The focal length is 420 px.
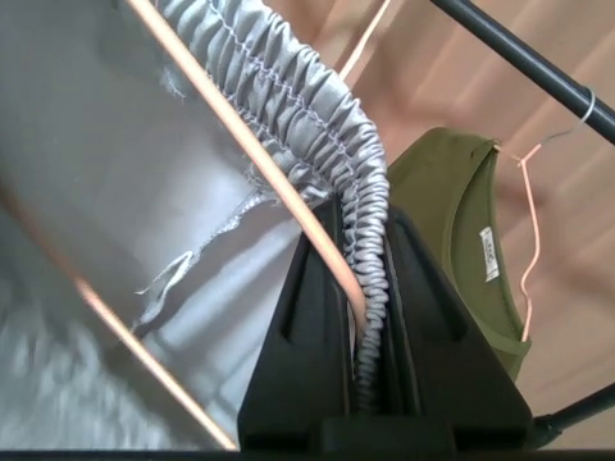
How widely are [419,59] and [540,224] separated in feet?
1.011

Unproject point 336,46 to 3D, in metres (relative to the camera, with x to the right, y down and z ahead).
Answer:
(0.048, -0.301, 0.678)

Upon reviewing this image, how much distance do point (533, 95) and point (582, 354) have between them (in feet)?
1.392

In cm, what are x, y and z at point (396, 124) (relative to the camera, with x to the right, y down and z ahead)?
(14.6, -17.2, 67.1)

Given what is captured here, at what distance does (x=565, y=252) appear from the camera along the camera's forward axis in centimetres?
60.2

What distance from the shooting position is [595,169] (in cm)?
54.8

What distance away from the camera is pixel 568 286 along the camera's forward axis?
0.616 meters

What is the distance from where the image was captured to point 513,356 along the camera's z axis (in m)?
0.326

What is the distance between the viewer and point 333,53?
682mm

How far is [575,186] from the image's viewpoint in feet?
1.864

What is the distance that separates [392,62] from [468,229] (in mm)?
321

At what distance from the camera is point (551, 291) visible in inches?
25.02

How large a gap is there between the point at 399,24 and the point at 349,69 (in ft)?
0.338

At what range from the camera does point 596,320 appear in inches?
24.19

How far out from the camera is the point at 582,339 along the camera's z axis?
64.1 cm

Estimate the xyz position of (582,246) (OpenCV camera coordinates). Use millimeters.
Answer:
(402, 23, 584)
